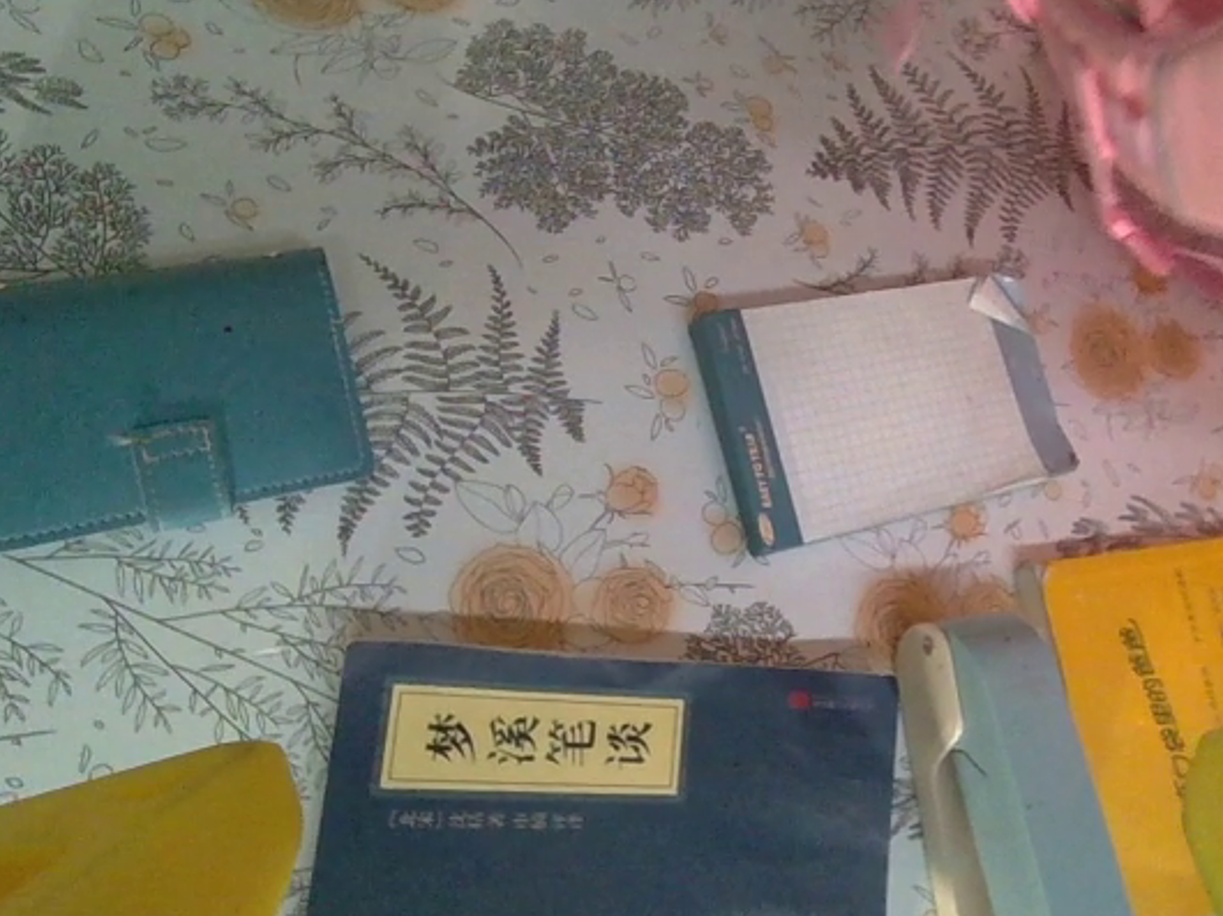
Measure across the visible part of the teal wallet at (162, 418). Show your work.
Physical size: about 7.5 cm
Edges: (141, 272), (177, 521)
Size in the image = sqrt((177 - 141)^2 + (521 - 272)^2) = 252 px
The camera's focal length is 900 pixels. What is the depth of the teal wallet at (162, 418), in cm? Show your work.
Distance = focal length * physical size / size in the image = 900 * 7.5 / 252 = 26.8 cm
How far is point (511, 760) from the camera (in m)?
0.28
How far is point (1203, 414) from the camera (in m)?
0.43
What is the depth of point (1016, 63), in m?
0.44
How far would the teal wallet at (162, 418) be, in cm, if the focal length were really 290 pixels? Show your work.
Distance = focal length * physical size / size in the image = 290 * 7.5 / 252 = 8.6 cm
